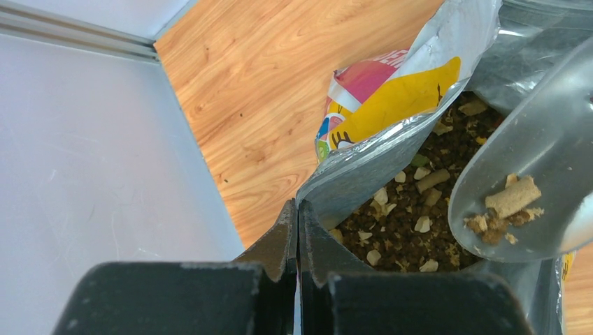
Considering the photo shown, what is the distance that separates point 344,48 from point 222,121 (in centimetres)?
23.4

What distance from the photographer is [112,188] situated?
42.7 cm

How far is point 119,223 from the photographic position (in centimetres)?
41.4

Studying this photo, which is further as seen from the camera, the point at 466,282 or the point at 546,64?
the point at 546,64

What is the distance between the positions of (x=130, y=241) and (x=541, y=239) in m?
0.451

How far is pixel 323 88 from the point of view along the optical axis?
429 mm

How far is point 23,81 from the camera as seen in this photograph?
38.7cm

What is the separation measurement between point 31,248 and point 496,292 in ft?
1.427

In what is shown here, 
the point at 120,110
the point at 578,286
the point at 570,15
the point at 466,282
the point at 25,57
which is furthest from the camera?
the point at 120,110

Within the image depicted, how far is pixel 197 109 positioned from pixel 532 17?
1.614ft

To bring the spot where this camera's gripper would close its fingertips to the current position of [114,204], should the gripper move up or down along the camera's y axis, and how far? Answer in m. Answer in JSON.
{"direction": "down", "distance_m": 0.030}

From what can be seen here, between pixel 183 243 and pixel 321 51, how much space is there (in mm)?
361

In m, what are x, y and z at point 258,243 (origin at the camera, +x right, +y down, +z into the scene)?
(-0.013, 0.022, 0.092)

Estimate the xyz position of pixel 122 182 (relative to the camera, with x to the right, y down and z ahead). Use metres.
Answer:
(-0.264, 0.018, 0.440)

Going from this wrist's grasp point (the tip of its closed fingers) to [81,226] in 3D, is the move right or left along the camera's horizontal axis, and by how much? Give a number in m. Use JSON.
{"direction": "left", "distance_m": 0.274}

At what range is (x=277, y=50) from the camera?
44.9cm

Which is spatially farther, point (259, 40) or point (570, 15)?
point (259, 40)

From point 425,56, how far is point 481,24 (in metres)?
0.039

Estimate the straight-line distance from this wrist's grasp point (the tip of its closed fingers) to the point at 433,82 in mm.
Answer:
97

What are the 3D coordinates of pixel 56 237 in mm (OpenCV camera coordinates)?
(-285, 78, 347)

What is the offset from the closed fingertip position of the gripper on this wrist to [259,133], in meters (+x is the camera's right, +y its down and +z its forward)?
(-0.066, -0.077, 0.336)

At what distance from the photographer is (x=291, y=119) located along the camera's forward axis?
458 mm

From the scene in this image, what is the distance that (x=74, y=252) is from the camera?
35.5cm

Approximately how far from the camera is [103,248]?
0.384 meters

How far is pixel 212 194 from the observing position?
554 mm

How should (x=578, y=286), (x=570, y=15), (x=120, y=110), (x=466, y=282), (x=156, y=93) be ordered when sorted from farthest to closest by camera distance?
(x=156, y=93), (x=120, y=110), (x=578, y=286), (x=570, y=15), (x=466, y=282)

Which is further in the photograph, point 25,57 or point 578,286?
point 25,57
